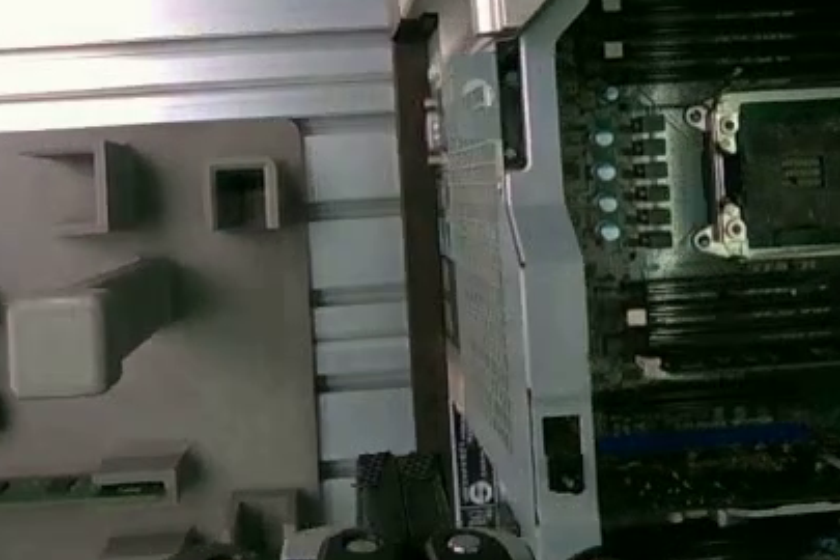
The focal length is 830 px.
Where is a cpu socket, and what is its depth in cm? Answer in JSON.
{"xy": [809, 177], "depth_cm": 36.7}
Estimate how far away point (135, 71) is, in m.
0.38
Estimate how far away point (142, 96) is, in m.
0.38
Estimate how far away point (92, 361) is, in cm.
23.3
